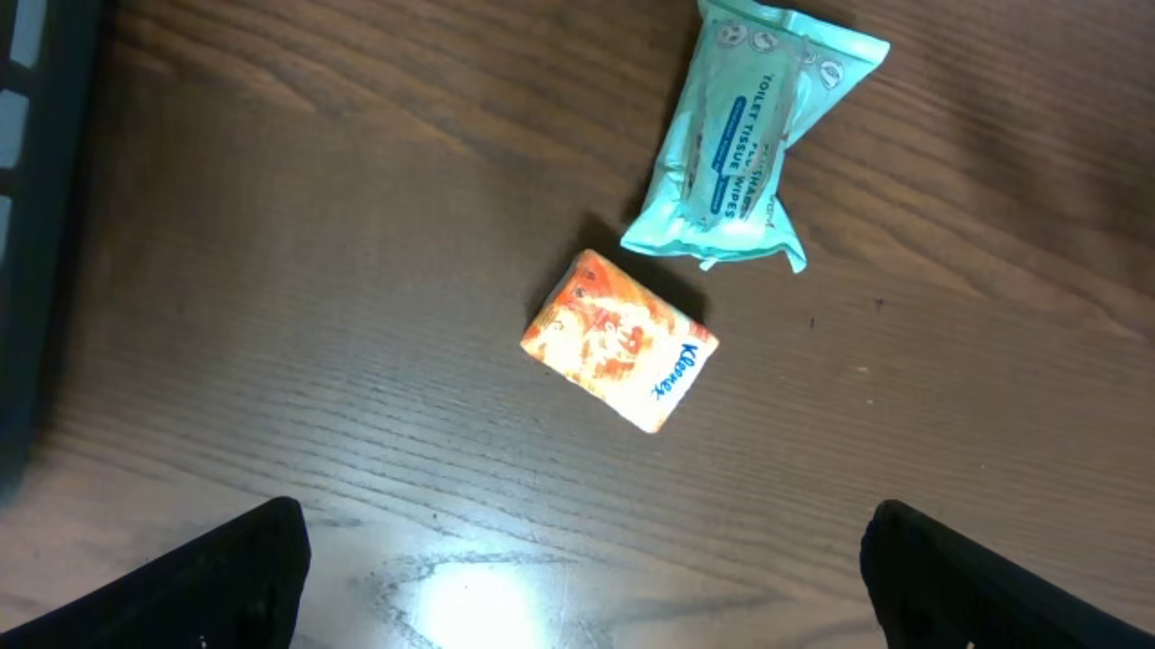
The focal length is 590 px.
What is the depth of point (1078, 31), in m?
0.301
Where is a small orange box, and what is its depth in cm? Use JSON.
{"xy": [610, 336], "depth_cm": 25.6}
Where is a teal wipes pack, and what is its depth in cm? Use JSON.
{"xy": [780, 63], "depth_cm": 24.2}
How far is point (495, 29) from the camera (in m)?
0.268
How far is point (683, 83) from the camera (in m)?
0.281
